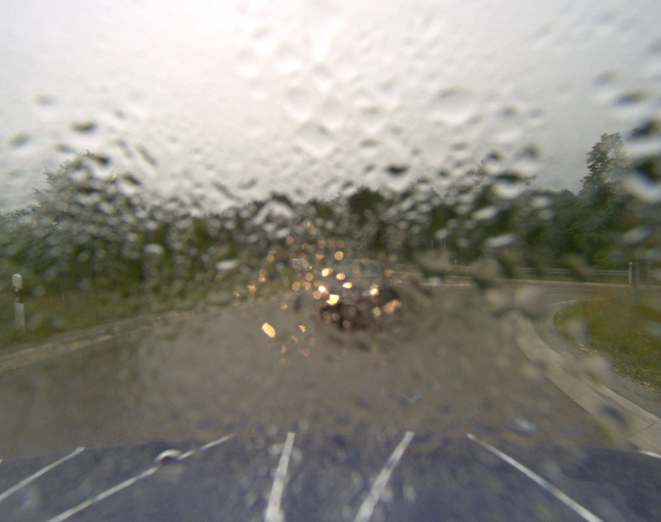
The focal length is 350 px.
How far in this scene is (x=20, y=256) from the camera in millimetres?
9993

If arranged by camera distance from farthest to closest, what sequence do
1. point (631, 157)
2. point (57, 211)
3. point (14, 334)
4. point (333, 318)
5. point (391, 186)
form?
point (391, 186) > point (631, 157) > point (57, 211) > point (333, 318) > point (14, 334)

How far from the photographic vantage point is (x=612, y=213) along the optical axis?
29878mm

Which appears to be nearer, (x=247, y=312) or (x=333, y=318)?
(x=333, y=318)

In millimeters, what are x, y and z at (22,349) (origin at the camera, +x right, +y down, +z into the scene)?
(-4936, 1413, 5101)

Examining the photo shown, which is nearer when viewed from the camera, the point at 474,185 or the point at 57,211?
the point at 57,211

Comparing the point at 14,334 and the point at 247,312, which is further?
the point at 247,312

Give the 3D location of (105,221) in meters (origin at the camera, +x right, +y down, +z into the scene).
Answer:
(-9.15, -1.59, 13.23)

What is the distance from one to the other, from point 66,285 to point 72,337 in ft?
23.1

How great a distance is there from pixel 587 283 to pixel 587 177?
46.8 ft

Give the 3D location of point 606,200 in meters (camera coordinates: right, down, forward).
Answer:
(23.90, -5.36, 33.85)

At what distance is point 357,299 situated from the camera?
340 inches

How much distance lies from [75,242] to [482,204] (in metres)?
39.2

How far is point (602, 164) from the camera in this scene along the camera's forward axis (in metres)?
31.3

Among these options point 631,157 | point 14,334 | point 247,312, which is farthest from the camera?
point 631,157

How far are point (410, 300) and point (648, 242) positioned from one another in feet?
87.5

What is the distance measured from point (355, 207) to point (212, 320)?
154ft

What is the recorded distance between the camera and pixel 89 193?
1122 cm

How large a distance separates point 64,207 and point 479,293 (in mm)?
17406

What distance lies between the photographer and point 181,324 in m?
7.97

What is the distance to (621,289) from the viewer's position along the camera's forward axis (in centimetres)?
1052

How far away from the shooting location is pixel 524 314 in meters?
10.7

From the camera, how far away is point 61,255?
36.8 ft
